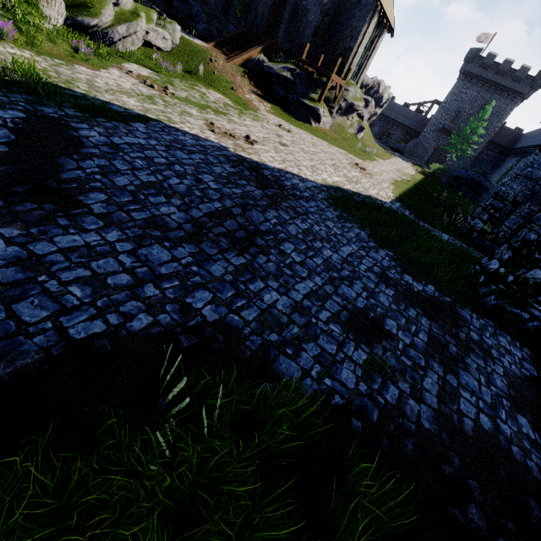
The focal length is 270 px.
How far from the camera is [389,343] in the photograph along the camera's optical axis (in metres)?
5.11

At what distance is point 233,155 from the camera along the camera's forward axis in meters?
8.82

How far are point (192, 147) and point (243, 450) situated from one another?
771 centimetres

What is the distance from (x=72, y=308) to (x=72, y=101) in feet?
21.9

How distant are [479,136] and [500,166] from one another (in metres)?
6.22

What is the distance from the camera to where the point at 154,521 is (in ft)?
6.91

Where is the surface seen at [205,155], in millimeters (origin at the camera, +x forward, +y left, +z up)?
(7879, 1884, 3361)

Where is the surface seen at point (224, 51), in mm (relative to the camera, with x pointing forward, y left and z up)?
(21328, 3632, 17296)

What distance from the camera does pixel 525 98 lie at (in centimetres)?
4144

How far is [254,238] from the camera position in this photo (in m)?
6.01

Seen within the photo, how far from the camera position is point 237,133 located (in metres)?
11.3

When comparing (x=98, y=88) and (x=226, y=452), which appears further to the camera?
(x=98, y=88)

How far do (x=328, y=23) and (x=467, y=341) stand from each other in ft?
97.7

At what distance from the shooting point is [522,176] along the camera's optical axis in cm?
1377

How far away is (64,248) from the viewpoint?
3.78m

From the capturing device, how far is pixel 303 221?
24.7 feet

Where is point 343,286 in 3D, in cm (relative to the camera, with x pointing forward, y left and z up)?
(603, -163, -37)

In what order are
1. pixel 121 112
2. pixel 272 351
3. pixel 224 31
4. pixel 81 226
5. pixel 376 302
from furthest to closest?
pixel 224 31 > pixel 121 112 > pixel 376 302 > pixel 81 226 > pixel 272 351

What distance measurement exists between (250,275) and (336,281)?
2.13 metres

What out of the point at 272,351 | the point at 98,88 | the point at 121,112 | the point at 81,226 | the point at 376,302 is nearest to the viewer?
the point at 272,351

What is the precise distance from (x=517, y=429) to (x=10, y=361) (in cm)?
728

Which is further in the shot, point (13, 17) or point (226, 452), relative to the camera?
point (13, 17)

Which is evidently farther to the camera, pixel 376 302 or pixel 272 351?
pixel 376 302
